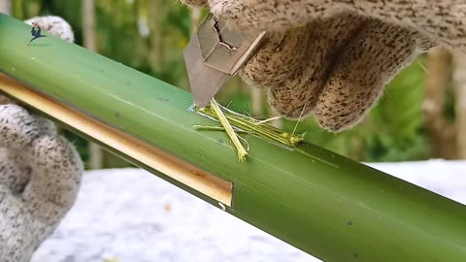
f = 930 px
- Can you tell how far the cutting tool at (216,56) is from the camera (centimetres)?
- 35.0 cm
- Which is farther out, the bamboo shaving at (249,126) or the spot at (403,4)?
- the bamboo shaving at (249,126)
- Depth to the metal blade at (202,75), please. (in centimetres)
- 35.8 cm
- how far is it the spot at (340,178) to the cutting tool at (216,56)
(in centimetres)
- 6.5 cm
